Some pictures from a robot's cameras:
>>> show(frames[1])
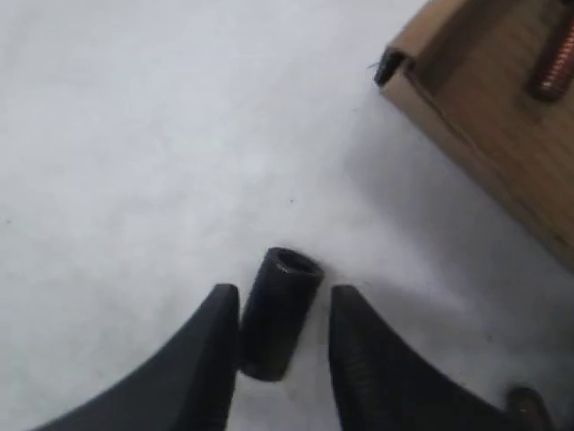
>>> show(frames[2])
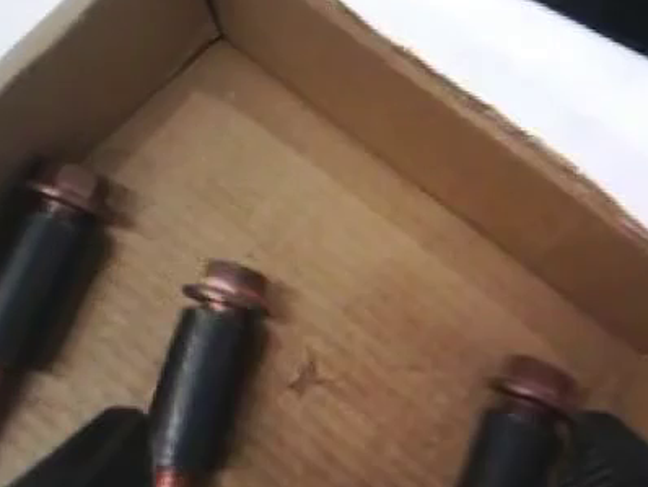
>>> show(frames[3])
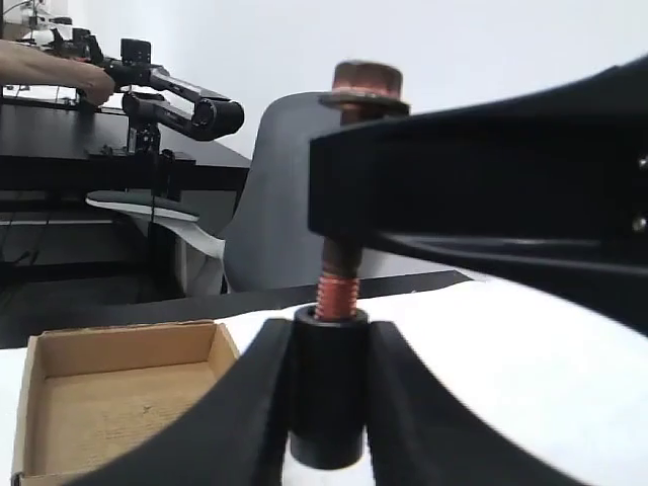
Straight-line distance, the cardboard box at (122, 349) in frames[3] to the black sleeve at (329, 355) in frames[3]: 385 millimetres.
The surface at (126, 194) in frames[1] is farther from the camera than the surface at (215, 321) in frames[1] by 42 millimetres.
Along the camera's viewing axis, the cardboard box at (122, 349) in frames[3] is 436 millimetres out.
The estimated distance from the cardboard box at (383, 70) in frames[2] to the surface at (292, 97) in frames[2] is 40 millimetres.
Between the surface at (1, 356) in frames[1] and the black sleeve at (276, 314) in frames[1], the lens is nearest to the black sleeve at (276, 314) in frames[1].
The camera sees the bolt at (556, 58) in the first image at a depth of 115 millimetres.
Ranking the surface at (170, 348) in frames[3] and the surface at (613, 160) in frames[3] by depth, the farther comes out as the surface at (170, 348) in frames[3].
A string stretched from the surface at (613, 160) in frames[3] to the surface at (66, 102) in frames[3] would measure 2162 millimetres.
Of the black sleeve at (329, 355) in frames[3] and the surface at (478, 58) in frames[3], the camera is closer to the black sleeve at (329, 355) in frames[3].
